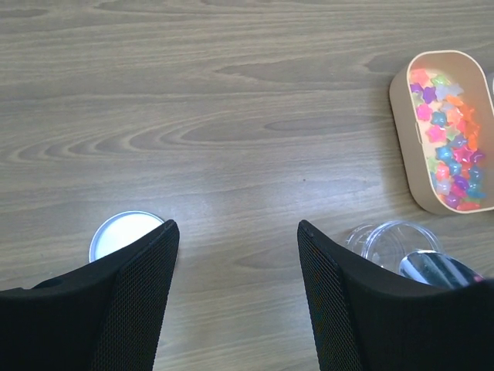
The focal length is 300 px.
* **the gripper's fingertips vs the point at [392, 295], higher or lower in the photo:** Higher.
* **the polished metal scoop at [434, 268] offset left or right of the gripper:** Right: 0.170 m.
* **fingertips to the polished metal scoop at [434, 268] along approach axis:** 0.034 m.
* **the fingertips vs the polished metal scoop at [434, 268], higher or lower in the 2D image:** Higher.
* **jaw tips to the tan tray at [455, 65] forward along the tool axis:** 0.269 m.
